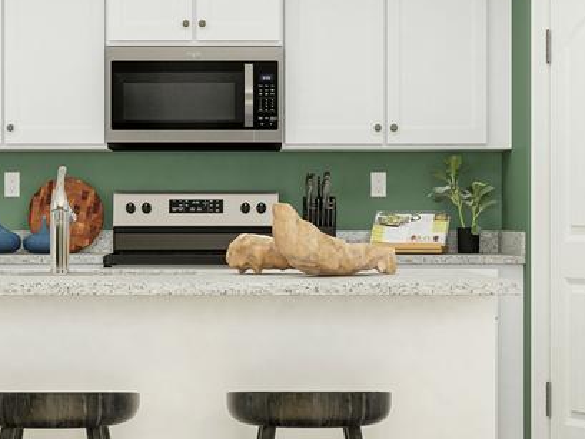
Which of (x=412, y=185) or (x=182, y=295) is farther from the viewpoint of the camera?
(x=412, y=185)

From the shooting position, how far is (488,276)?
307 centimetres

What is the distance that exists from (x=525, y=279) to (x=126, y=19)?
206 cm

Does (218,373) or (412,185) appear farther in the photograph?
(412,185)

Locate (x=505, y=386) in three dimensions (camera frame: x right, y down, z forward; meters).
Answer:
(0.91, 0.72, 5.12)

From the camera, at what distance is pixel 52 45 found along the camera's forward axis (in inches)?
211

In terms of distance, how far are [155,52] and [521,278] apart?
186cm

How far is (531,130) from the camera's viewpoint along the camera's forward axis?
16.5ft

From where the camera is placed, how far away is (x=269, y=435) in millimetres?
2800

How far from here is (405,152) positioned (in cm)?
565

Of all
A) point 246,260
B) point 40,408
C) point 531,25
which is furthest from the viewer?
point 531,25

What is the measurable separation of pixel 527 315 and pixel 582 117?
0.88 m

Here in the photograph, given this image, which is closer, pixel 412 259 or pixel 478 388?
pixel 478 388

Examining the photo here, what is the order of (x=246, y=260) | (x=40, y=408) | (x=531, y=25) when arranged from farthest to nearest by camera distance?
(x=531, y=25) > (x=246, y=260) > (x=40, y=408)

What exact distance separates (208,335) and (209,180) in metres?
2.57

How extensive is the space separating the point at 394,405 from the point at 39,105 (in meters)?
2.82

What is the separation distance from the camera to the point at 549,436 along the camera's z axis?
4914mm

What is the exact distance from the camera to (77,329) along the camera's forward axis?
3.16 m

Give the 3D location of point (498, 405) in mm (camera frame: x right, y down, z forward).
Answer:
(885, 799, 5140)

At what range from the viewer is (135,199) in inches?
217

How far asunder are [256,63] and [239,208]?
2.21 feet

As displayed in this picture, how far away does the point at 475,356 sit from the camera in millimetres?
3129

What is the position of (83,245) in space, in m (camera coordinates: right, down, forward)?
(-0.96, 0.12, 5.56)
